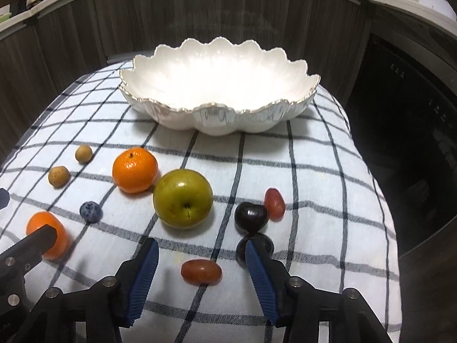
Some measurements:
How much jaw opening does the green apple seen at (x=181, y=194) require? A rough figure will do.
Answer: about 5 cm
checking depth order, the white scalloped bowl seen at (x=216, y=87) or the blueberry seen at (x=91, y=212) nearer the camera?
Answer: the blueberry
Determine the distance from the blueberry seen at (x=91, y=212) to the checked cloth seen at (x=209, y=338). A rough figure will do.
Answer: about 15 cm
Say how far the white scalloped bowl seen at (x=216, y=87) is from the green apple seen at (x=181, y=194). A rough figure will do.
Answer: about 25 cm
